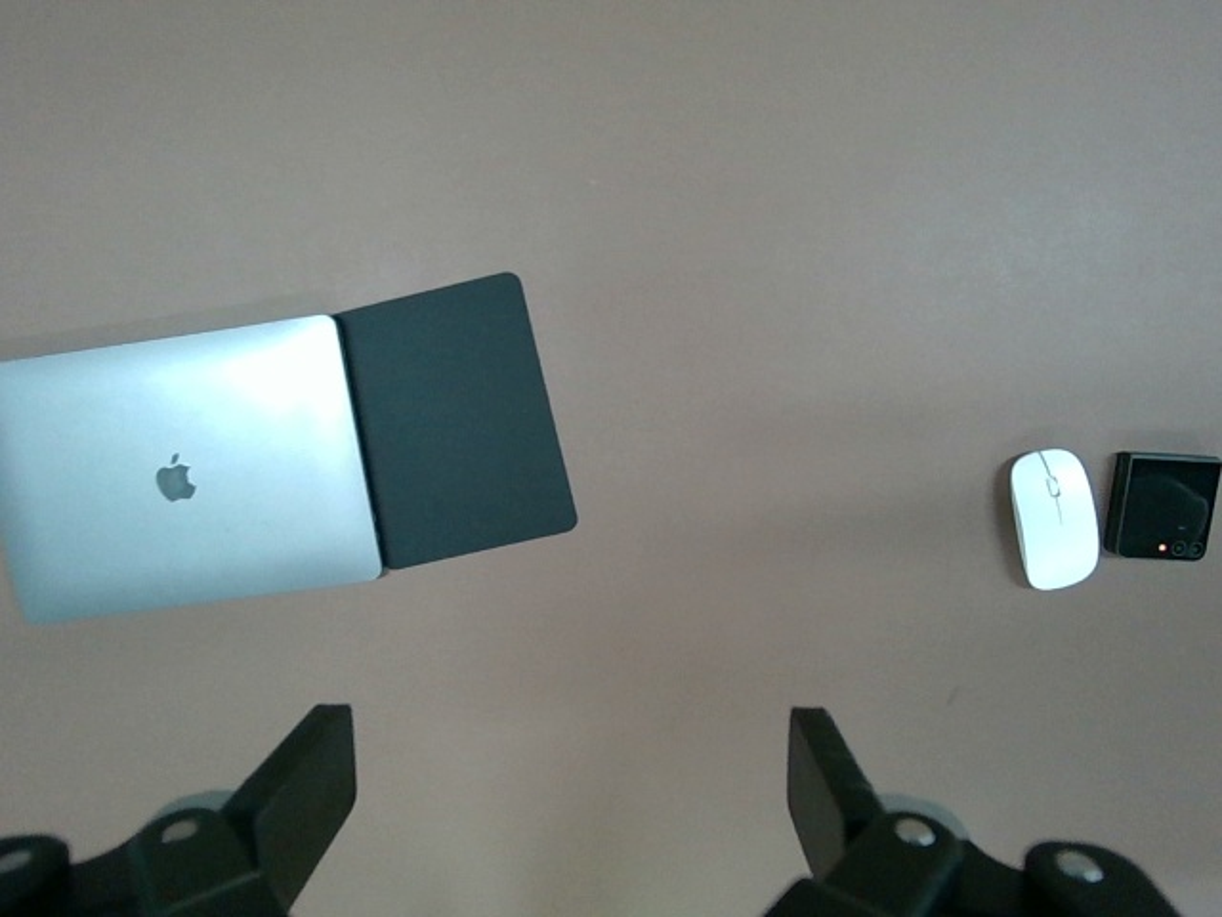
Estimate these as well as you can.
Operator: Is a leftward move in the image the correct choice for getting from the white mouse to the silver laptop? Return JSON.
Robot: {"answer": "yes"}
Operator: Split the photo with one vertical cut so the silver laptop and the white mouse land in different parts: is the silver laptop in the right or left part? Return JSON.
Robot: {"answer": "left"}
